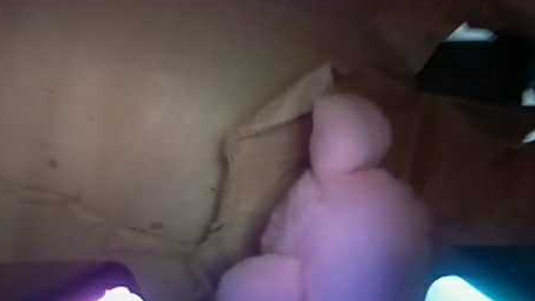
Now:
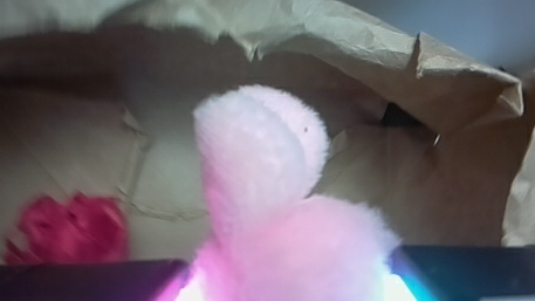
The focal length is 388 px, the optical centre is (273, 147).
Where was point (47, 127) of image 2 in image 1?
out of view
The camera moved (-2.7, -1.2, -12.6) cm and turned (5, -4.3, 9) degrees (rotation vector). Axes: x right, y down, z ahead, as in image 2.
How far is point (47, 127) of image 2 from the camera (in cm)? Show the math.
Same point in image 1: out of view, so can't triangulate
Depth ~ 20.0 cm
